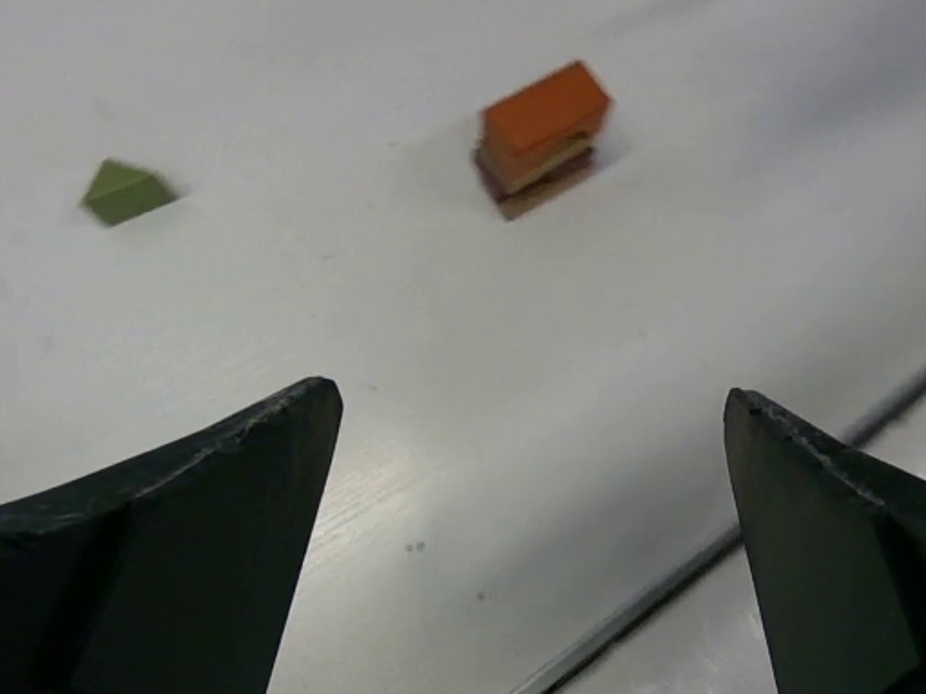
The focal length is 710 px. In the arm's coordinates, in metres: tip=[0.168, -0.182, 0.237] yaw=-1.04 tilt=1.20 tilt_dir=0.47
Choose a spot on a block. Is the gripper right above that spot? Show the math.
Block: pixel (124, 191)
Spot straight below the gripper: (475, 486)
Error right in the picture ≈ -0.183 m
Error up in the picture ≈ 0.140 m
Picture right, in the arm's axes = (cos(yaw), sin(yaw)) = (cos(-1.04), sin(-1.04)) = (0.506, -0.862)
Picture up, in the arm's axes = (-sin(yaw), cos(yaw)) = (0.862, 0.506)
Move = error right × picture right + error up × picture up = -0.183 × (0.506, -0.862) + 0.140 × (0.862, 0.506) = (0.028, 0.229) m
Goal = tip + move = (0.168, -0.182) + (0.028, 0.229) = (0.196, 0.047) m
Length of the move = √(0.028² + 0.229²) = 0.231 m
Lined up (within 0.02 m)? 0.231 ≥ 0.02, so no
